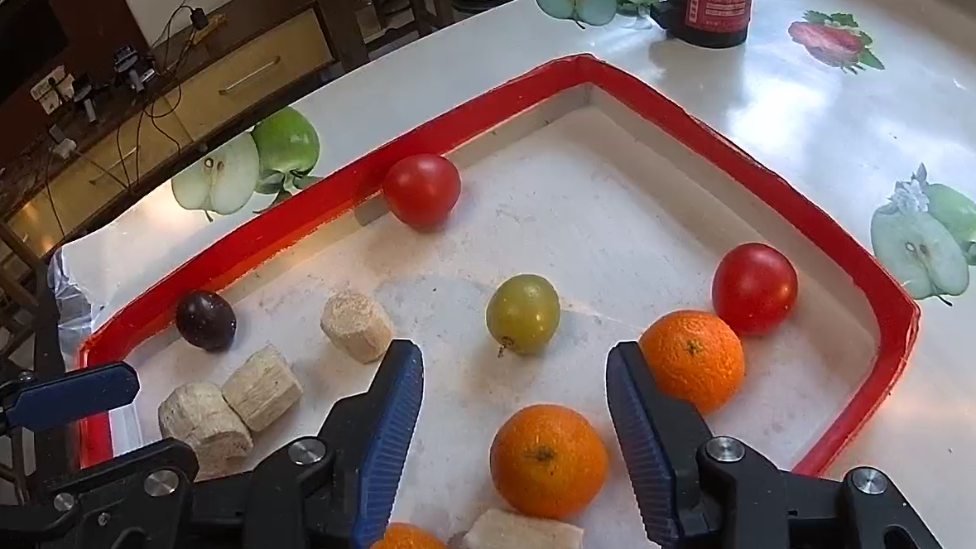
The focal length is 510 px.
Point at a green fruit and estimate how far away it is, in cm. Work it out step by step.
Position in the image: (523, 315)
Edge pixels: (502, 347), (546, 279)
Size in the image = sqrt((546 - 502)^2 + (347 - 279)^2) = 81 px
Physical size ≈ 2.8 cm
Depth = focal length * physical size / size in the image = 510 * 2.8 / 81 = 17.6 cm
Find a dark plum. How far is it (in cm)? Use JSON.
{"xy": [206, 320], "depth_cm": 18.7}
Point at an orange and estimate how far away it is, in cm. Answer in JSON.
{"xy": [548, 460], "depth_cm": 13.0}
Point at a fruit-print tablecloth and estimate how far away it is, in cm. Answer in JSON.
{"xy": [871, 117], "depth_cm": 24.2}
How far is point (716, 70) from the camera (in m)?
0.284
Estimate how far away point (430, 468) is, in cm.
15.9
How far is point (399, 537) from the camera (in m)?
0.123
